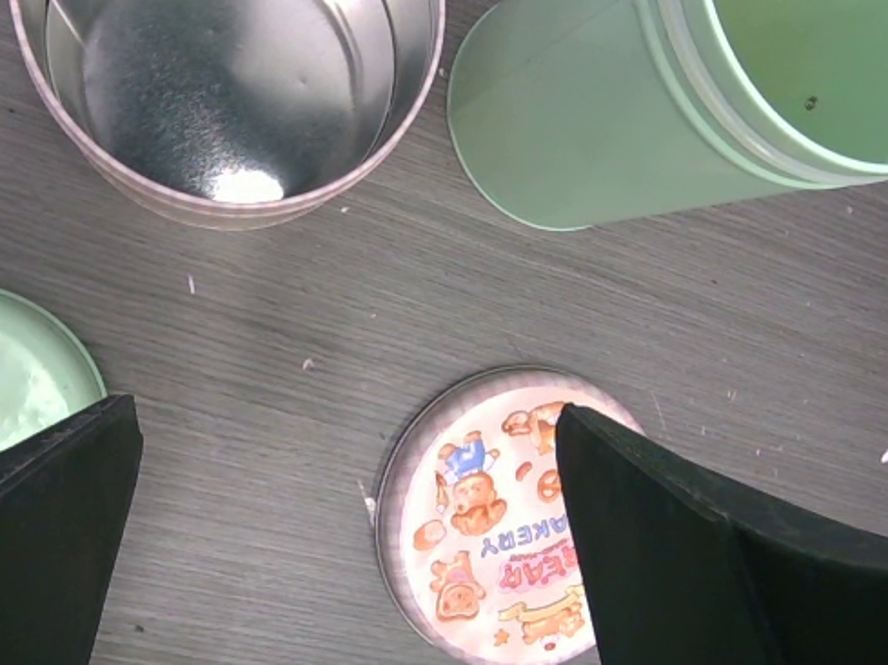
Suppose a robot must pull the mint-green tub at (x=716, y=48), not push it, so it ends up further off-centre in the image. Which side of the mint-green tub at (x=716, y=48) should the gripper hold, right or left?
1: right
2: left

1

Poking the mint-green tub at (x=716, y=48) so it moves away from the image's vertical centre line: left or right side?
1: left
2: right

1

